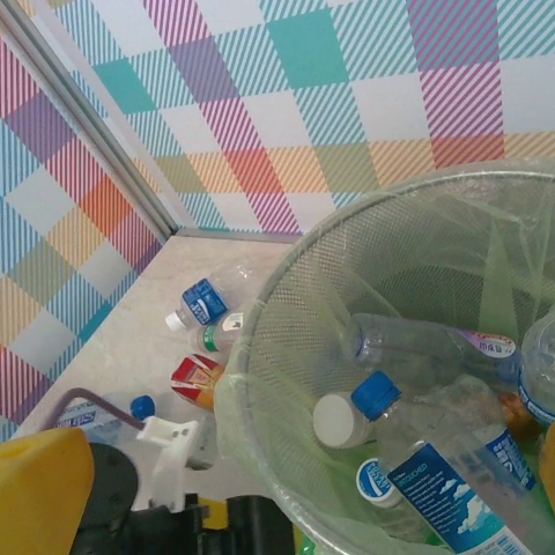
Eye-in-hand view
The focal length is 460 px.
Q1. If I draw an arrow from the bottle at (445, 473) to the gripper, does it point right or left?
A1. Left

Q2. Is the right half of the image free of the bottle at (445, 473)?
A2. No

